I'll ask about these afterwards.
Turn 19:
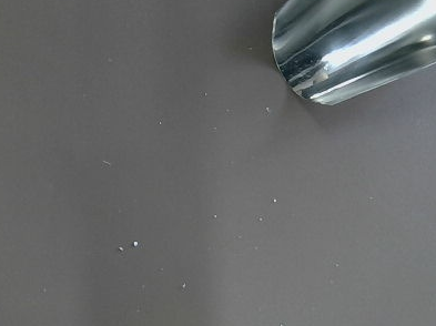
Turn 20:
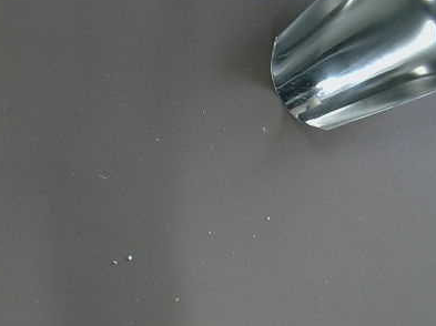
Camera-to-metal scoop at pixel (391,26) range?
32.6 centimetres
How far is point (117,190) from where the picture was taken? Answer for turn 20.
36.5 centimetres
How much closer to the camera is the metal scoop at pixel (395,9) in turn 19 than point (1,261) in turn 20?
5.3 centimetres
